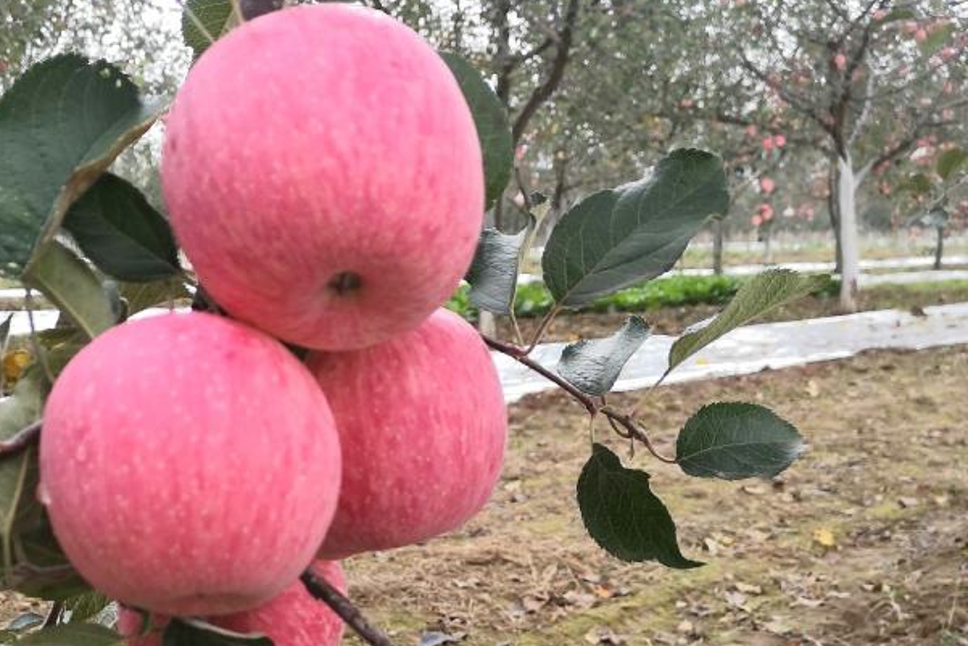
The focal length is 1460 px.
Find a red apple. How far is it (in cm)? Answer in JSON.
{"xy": [324, 178], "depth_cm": 36.2}
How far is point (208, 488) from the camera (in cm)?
36.1
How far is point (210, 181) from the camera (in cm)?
36.7
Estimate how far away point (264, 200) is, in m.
0.363
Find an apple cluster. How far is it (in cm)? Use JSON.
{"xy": [289, 351], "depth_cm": 39.2}
